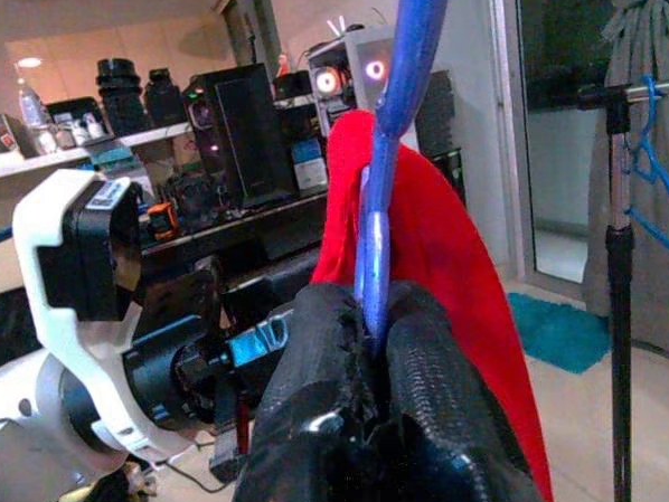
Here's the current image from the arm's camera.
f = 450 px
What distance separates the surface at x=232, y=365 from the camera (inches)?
roughly 6.9 in
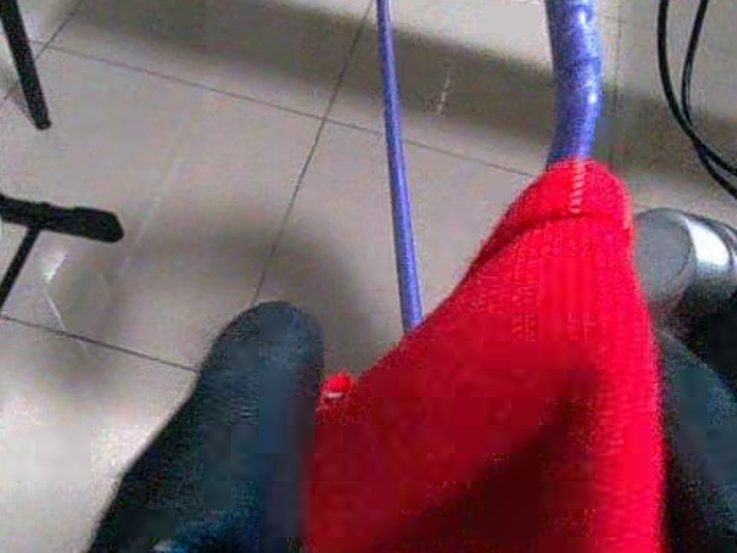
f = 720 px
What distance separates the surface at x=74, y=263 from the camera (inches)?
roughly 39.7 in
